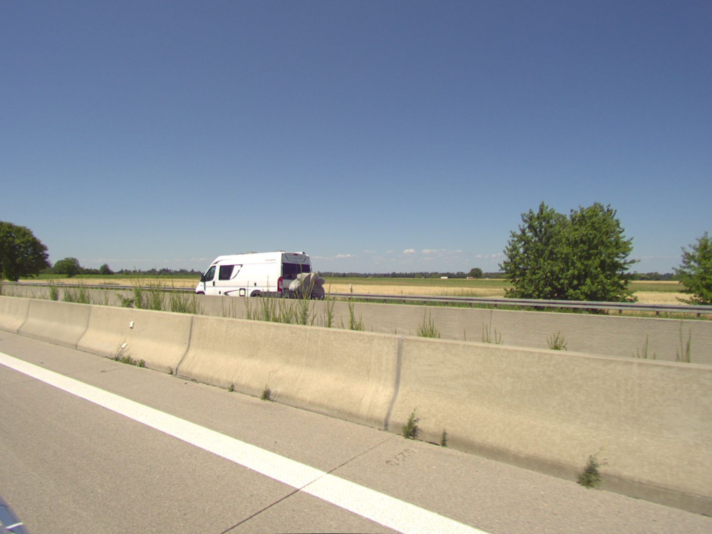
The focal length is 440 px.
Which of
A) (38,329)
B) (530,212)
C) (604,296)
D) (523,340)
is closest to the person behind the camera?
(523,340)

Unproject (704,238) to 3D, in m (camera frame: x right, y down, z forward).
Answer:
(16.21, -1.32, 21.73)

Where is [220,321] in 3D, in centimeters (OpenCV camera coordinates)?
(-291, 115, 936)

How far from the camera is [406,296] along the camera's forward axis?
25969 millimetres

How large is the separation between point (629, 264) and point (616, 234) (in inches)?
65.6

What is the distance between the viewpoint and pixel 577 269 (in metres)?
24.2

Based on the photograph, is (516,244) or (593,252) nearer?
(593,252)

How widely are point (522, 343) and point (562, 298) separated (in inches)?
856

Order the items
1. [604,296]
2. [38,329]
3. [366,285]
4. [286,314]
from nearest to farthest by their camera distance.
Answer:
1. [286,314]
2. [38,329]
3. [366,285]
4. [604,296]

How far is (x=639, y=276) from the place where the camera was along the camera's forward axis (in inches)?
949

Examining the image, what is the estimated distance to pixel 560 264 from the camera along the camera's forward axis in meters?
24.6

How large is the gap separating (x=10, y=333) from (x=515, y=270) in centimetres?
2378

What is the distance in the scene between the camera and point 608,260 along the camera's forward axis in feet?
76.8

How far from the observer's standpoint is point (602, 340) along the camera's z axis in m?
5.26

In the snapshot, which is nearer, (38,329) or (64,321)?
(64,321)

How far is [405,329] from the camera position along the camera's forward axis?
6739 millimetres

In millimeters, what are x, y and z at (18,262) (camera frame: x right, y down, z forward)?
(-60583, -832, 76242)

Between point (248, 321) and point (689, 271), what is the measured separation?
22.4m

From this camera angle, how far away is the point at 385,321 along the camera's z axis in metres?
6.96

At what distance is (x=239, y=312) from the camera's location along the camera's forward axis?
346 inches

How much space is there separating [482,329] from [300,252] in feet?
38.8

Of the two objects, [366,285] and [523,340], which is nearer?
[523,340]

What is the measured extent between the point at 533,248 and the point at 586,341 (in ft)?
74.1
